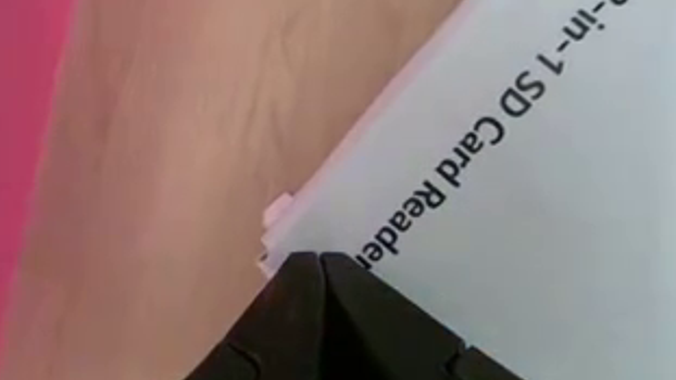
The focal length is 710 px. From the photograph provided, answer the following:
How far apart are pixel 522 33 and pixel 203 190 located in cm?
5.3

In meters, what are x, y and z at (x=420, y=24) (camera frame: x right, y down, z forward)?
(0.013, -0.026, 0.115)

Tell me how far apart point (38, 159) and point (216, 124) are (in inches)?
1.19

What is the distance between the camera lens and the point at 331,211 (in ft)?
0.32

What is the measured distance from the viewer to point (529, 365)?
96mm

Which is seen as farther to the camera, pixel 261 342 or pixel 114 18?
pixel 114 18

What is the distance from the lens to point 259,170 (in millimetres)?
112

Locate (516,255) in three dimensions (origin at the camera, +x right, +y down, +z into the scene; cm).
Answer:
(2.2, 0.8, 9.5)

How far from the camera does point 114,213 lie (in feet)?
0.37

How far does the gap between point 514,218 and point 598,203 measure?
0.41 inches

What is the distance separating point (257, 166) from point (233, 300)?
0.072ft

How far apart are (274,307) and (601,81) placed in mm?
50

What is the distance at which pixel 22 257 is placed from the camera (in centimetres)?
11.1

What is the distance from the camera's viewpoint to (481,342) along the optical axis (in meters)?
0.10

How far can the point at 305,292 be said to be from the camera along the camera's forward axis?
0.09m

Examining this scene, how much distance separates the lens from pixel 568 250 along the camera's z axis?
0.09 meters

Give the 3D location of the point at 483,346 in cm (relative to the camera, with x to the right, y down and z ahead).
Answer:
(1.8, 2.0, 9.6)

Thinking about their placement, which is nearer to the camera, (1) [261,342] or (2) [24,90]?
(1) [261,342]

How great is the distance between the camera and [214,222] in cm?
11.2

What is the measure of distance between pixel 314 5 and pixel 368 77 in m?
0.01
